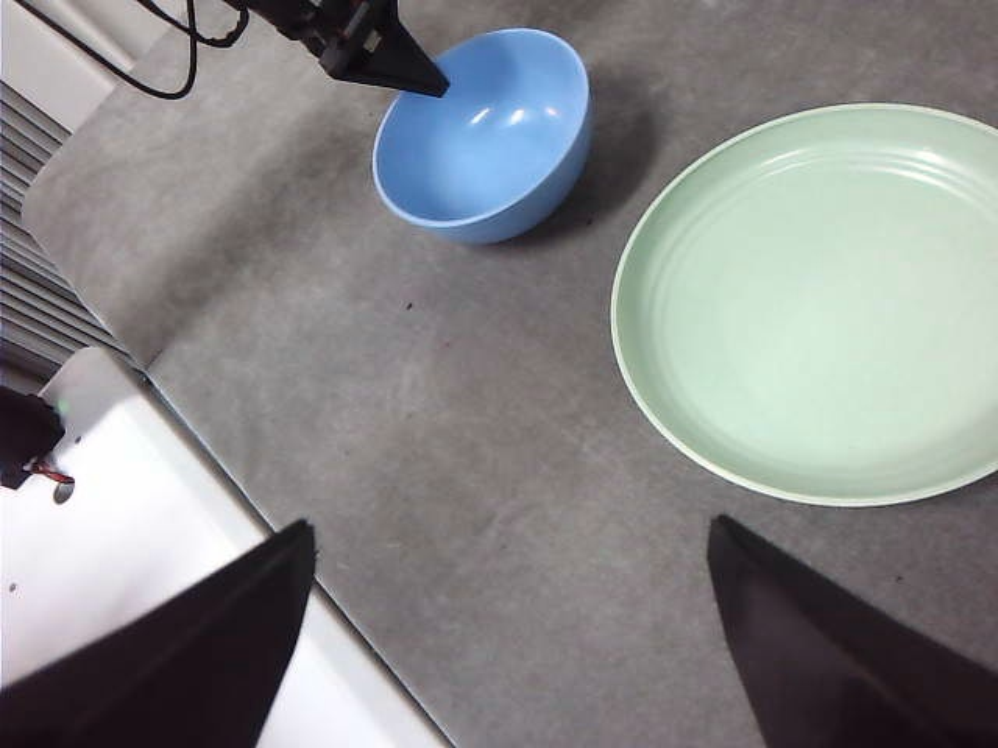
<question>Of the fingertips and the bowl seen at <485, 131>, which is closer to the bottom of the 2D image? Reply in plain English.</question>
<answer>The fingertips are closer to the bottom edge than the bowl seen at <485, 131>.</answer>
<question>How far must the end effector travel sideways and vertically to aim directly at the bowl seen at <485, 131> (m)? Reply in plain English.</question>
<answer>The in-plane displacement between the gripper axis and the bowl seen at <485, 131> amounts to 0.017 metres to the left and 0.052 metres up.</answer>
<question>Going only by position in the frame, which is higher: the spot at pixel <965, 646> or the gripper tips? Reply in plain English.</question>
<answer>In the frame, the gripper tips appear higher than the spot at pixel <965, 646>.</answer>
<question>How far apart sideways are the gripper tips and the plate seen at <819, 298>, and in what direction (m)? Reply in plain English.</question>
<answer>Centering the tool tip on the plate seen at <819, 298> calls for a sideways translation of 0.146 metres to the right.</answer>
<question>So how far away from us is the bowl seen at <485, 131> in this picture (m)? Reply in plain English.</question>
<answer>The bowl seen at <485, 131> has a depth from the camera of 0.458 metres.</answer>
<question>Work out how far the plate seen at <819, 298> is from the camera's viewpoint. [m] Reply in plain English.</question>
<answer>From the lens, the plate seen at <819, 298> is about 0.337 metres away.</answer>
